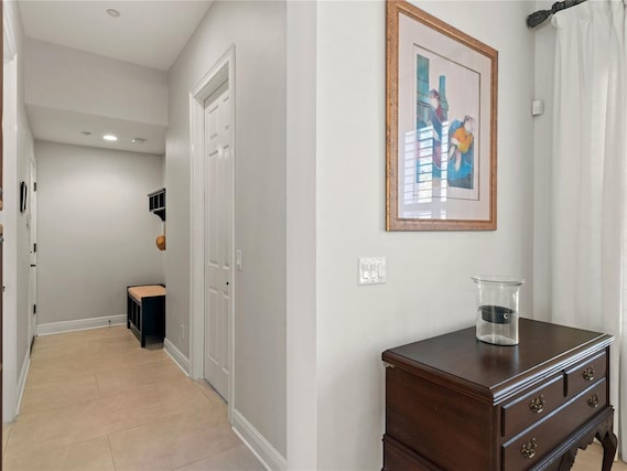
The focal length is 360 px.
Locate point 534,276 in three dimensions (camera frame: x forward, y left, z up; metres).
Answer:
(2.40, -1.49, -0.27)

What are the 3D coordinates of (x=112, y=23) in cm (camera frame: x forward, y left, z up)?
(305, 170, 179)

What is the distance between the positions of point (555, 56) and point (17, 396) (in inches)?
169

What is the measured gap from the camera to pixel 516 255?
2.27 m

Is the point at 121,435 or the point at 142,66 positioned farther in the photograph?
the point at 142,66

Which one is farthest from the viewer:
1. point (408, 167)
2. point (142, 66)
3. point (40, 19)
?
point (142, 66)

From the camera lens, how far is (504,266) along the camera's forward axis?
219 centimetres

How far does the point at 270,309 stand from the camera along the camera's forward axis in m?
1.95

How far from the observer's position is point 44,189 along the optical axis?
180 inches

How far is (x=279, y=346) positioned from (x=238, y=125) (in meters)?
1.41

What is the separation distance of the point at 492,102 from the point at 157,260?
483 cm

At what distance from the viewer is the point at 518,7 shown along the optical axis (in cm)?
231

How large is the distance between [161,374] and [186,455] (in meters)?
1.33

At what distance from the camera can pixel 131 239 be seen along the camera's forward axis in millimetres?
5150

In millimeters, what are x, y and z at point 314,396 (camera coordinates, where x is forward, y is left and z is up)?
(1422, -5, -637)

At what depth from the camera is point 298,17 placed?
151cm

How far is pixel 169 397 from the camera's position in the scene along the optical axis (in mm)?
2787

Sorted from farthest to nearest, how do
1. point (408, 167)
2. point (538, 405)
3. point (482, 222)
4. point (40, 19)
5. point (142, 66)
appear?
1. point (142, 66)
2. point (40, 19)
3. point (482, 222)
4. point (408, 167)
5. point (538, 405)

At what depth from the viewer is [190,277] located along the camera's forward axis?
3.20 m

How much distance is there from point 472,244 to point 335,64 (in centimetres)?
121

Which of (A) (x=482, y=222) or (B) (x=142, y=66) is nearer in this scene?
(A) (x=482, y=222)

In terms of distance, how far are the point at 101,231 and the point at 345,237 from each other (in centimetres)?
460

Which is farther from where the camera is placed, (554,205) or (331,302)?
(554,205)
